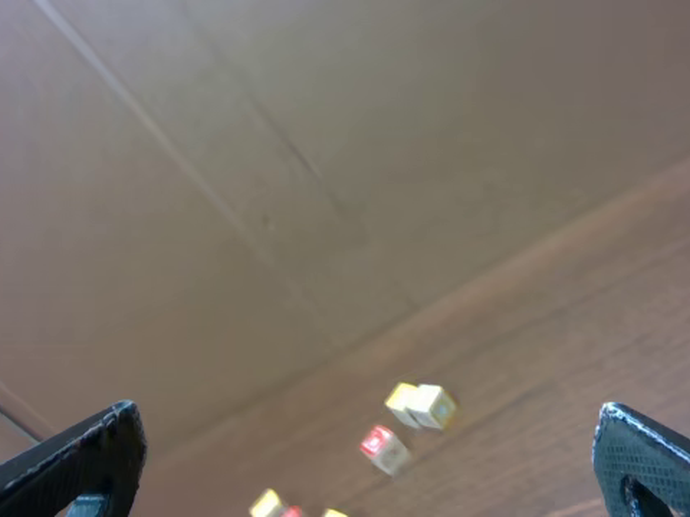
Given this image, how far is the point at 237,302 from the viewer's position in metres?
0.741

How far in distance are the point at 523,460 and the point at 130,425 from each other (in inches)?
13.67

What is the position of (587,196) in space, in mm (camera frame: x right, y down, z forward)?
(311, -80, 581)

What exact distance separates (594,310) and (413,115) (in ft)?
1.024

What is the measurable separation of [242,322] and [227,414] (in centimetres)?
20.8

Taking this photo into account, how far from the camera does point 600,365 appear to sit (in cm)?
38.2

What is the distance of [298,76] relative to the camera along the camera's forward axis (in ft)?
1.915

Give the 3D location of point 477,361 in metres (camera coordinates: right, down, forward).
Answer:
(0.144, 0.111, 0.499)

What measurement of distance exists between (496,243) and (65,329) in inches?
29.05

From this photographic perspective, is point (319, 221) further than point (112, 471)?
Yes

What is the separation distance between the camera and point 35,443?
974mm

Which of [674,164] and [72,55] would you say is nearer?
[674,164]

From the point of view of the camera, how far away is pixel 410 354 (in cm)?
60.2

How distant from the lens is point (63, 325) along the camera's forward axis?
828 millimetres

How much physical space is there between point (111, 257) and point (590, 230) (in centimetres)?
69.2

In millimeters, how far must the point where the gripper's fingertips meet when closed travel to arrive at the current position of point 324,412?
566

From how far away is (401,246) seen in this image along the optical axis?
65.4 cm

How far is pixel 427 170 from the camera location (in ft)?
1.987

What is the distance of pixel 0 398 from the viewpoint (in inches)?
36.87

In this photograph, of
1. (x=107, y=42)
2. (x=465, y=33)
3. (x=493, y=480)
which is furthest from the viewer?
(x=107, y=42)

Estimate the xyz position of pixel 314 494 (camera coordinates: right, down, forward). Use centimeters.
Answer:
(-3.3, 25.5, 50.4)

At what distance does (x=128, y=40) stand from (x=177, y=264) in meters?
0.316

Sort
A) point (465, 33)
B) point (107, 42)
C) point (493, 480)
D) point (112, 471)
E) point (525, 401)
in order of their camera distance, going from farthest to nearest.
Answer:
1. point (107, 42)
2. point (465, 33)
3. point (525, 401)
4. point (493, 480)
5. point (112, 471)

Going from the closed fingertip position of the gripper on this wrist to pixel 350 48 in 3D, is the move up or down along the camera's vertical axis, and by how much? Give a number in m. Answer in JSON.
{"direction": "up", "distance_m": 0.288}

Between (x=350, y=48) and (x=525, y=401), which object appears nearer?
(x=525, y=401)

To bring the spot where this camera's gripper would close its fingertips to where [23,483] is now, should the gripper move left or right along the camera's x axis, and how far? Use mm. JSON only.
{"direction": "left", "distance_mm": 48}

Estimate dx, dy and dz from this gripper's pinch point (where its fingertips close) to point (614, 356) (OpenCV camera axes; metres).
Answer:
(0.222, 0.048, 0.284)
